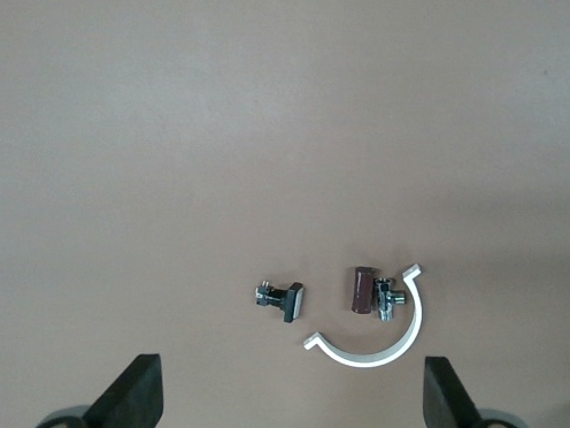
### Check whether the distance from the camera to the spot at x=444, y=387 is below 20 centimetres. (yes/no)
yes

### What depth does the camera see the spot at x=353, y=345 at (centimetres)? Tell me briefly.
The depth of the spot at x=353, y=345 is 65.1 centimetres.

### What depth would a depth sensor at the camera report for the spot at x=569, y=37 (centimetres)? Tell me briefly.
The range from the camera to the spot at x=569, y=37 is 54.1 centimetres.

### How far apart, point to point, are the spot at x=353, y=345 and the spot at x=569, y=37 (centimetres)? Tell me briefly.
Measured in 3D, the distance from the spot at x=353, y=345 to the spot at x=569, y=37 is 51.0 centimetres.

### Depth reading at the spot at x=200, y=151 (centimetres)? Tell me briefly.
The spot at x=200, y=151 sits 63.5 centimetres from the camera.

